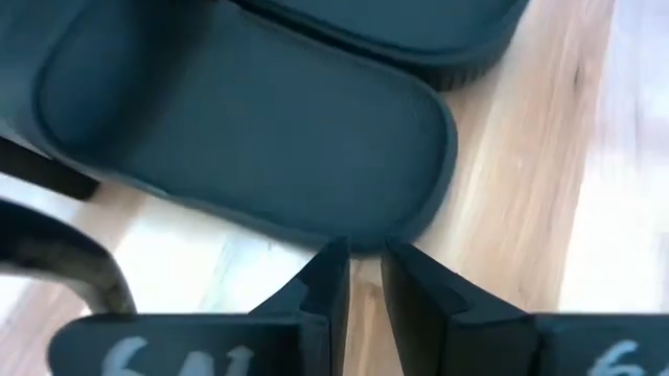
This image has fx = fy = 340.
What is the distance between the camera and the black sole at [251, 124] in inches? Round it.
about 5 in

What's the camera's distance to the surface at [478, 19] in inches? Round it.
about 5 in

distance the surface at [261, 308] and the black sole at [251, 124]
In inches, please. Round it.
about 3 in

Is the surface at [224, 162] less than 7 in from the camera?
yes

